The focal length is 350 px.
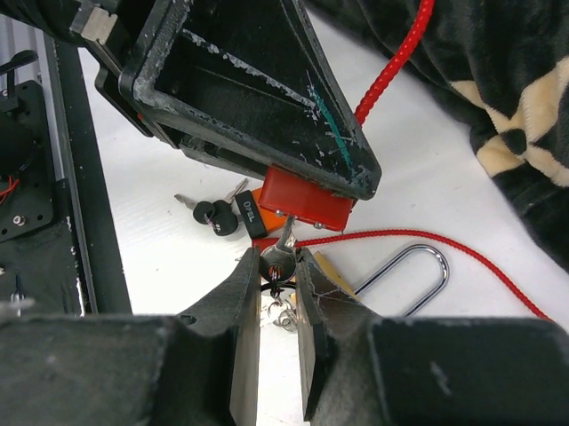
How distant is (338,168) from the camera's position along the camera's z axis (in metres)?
0.12

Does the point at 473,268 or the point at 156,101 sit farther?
the point at 473,268

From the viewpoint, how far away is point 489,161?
0.31 metres

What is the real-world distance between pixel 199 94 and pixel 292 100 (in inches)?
1.21

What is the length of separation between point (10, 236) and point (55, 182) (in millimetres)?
70

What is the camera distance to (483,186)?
316mm

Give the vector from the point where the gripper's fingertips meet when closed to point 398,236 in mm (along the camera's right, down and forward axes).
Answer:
(105, 3, 163)

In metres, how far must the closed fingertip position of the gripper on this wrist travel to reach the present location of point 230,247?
0.19

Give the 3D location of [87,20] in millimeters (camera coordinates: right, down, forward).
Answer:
(-51, -51, 90)

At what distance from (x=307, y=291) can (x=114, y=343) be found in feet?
0.22

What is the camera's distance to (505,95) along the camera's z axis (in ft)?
0.84

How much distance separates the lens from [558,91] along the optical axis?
0.739ft

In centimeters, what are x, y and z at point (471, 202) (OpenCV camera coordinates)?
(17.0, -1.0, 31.3)

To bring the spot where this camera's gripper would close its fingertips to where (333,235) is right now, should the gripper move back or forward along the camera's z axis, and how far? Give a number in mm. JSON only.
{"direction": "forward", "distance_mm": 169}

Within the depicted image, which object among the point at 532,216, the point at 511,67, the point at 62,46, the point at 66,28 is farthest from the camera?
the point at 62,46

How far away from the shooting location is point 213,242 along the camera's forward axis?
13.12 inches

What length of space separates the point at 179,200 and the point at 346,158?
0.872ft

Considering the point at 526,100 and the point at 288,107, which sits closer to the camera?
the point at 288,107

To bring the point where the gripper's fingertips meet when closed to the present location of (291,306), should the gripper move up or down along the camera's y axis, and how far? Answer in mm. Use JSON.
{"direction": "down", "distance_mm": 63}

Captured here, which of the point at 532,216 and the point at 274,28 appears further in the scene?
the point at 532,216

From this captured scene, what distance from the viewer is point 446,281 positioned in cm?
29.2

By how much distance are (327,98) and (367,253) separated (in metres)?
0.21

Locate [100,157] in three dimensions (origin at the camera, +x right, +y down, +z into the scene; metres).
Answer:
(-0.206, -0.063, 0.385)

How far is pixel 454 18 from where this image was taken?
10.08 inches

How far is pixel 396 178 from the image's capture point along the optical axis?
0.33 metres

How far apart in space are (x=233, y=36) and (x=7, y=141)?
0.35 m

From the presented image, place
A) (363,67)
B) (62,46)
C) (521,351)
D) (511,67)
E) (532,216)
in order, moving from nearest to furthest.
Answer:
(521,351), (511,67), (532,216), (363,67), (62,46)
